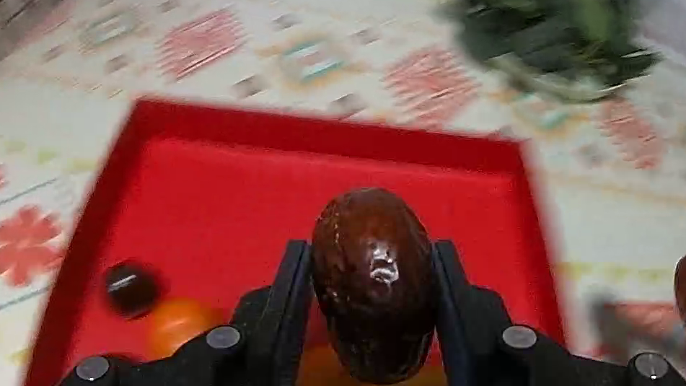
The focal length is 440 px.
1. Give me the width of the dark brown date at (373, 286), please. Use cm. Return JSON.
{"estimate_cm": 3.0}
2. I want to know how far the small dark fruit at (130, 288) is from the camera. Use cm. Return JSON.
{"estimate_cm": 16.3}
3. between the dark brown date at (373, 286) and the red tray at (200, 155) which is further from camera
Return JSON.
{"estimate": "red tray"}
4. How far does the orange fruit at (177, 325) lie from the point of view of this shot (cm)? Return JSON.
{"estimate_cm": 15.2}
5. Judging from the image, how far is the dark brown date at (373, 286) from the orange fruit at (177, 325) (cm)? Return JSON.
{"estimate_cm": 10.3}
